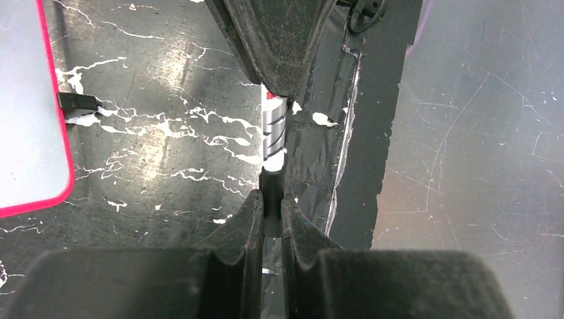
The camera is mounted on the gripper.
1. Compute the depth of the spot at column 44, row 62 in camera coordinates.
roughly 223 mm
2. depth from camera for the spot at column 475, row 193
roughly 351 mm
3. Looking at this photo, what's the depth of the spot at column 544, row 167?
roughly 379 mm
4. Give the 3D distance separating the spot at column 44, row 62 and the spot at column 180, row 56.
roughly 106 mm
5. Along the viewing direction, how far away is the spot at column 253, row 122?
roughly 288 mm
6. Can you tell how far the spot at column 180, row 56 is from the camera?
roughly 273 mm
